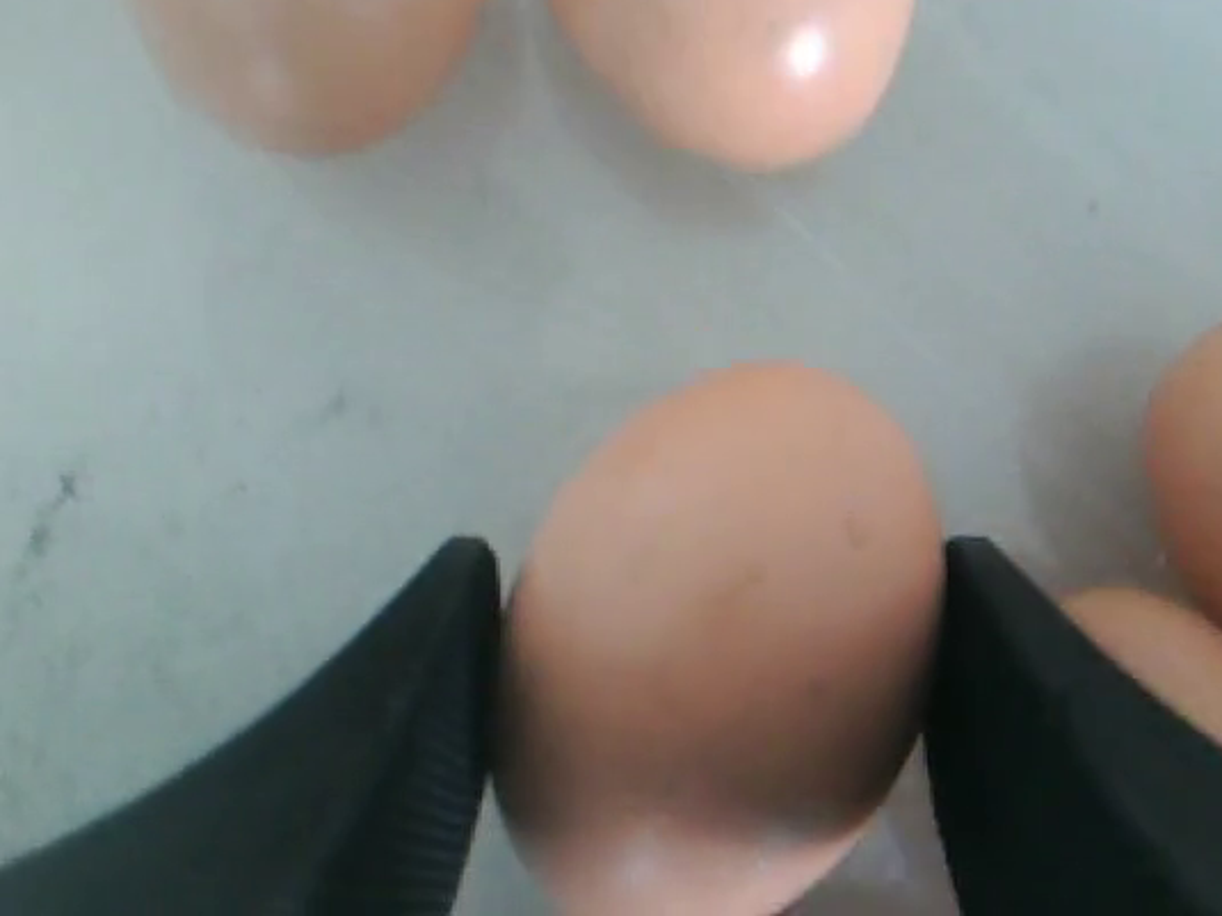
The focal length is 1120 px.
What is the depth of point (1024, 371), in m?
0.15
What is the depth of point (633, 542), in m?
0.10
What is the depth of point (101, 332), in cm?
14.7
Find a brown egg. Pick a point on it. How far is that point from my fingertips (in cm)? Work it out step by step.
Where the fingertips would meet: at (722, 617), depth ≈ 12.0 cm
Brown egg: at (722, 608), depth ≈ 9.5 cm
Forward = object depth - fingertip depth = 9.5 - 12.0 = -2.5 cm
Right of the fingertips ≈ 0.0 cm
Down from the fingertips ≈ -0.7 cm
Straight-line distance = √(forward² + right² + down²) = √((-2.5)² + 0.0² + (-0.7)²) = 2.6 cm
